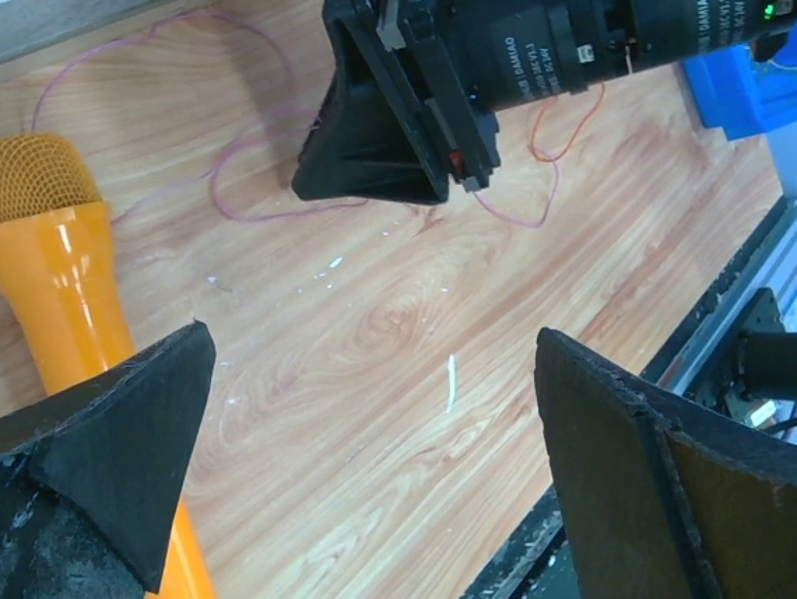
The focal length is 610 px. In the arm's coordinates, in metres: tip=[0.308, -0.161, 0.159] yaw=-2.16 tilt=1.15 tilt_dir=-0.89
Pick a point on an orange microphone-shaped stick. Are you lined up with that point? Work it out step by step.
Orange microphone-shaped stick: pixel (37, 213)
Going straight down, the gripper lands at: (183, 351)
Offset right in the image: about -0.067 m
Offset up in the image: about 0.043 m
Image right, in the arm's axes = (cos(yaw), sin(yaw)) = (cos(-2.16), sin(-2.16)) = (-0.556, -0.831)
Image up, in the arm's axes = (-sin(yaw), cos(yaw)) = (0.831, -0.556)
Move = offset right * image right + offset up * image up = -0.067 * (-0.556, -0.831) + 0.043 * (0.831, -0.556) = (0.073, 0.032) m
Target = tip + move = (0.308, -0.161) + (0.073, 0.032) = (0.381, -0.129) m
Length of the move = sqrt(0.073^2 + 0.032^2) = 0.080 m
Lined up (within 0.02 m)? 0.080 >= 0.02, so no
